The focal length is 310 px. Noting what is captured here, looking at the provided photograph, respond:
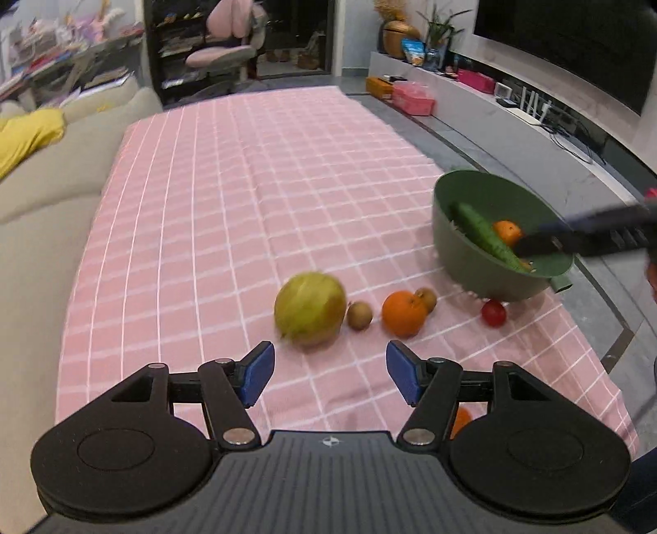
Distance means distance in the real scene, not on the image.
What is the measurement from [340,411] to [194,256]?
256 millimetres

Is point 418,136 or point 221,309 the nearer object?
point 221,309

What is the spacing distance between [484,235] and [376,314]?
0.178m

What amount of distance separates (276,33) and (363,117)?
141.51 inches

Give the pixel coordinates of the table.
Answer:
[246, 185]

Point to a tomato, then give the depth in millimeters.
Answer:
(494,313), 299 millimeters

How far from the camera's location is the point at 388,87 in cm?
197.7

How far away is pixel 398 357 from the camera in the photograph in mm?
120

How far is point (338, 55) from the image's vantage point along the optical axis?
7.906 feet

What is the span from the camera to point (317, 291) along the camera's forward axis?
26.1cm

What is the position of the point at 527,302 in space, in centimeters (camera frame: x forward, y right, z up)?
(33.7, 25.7, -3.8)

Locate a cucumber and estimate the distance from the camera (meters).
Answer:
(489, 236), 0.352 meters

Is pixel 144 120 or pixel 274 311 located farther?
pixel 144 120

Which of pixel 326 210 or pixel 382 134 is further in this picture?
pixel 382 134

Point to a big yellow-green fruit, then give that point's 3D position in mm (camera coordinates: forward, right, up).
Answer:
(310,308), at (256, -16, -30)

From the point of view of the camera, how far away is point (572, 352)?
0.945ft

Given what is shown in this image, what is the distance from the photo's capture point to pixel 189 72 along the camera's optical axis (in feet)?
6.552

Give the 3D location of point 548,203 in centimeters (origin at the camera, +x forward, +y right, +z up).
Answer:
(127.2, 114.5, 36.5)

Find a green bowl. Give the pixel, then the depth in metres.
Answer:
[464, 263], 0.295 metres

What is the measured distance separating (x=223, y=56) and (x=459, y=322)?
2.062m

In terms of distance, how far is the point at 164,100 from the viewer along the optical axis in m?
2.014

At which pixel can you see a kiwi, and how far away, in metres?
(359, 315), 0.294 metres

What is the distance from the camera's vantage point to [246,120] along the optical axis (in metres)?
0.662
